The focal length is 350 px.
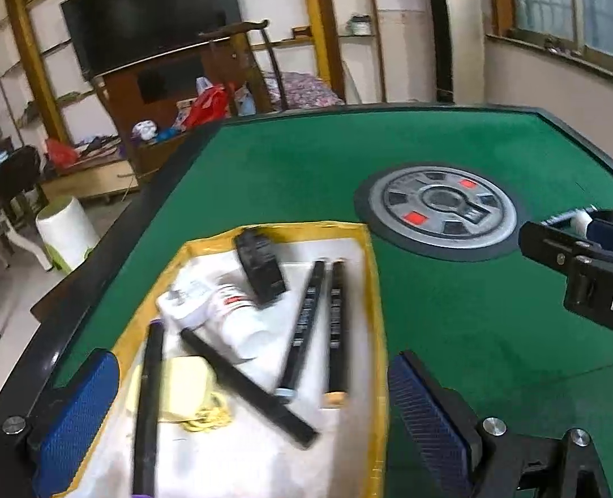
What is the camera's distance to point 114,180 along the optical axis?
6.857 ft

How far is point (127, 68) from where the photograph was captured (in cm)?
198.3

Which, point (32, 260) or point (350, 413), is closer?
point (350, 413)

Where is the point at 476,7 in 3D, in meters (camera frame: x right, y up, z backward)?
(1.034, 1.353, -1.452)

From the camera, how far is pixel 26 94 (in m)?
1.94

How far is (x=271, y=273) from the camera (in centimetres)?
28.2

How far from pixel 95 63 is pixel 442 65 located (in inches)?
89.46

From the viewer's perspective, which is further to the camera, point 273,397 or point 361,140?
point 361,140

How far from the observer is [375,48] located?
1954 mm

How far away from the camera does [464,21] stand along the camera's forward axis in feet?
4.95

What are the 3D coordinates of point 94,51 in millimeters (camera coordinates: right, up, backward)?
(-1406, 1404, -1791)

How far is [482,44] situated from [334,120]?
5.360 feet

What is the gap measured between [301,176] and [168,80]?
2125 mm

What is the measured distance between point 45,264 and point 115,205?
2.302 feet

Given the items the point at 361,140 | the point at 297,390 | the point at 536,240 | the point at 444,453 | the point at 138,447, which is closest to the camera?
the point at 444,453

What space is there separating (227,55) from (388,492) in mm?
2342

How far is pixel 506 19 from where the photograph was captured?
1.48 m

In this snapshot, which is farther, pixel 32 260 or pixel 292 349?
pixel 32 260

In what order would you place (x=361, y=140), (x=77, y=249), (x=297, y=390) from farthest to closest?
(x=77, y=249) → (x=361, y=140) → (x=297, y=390)

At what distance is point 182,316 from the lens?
0.873 feet

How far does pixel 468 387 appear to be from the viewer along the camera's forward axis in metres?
0.22

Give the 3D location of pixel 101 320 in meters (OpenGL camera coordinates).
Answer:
(-0.203, -0.073, -0.300)

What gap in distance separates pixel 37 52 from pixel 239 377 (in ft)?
9.84
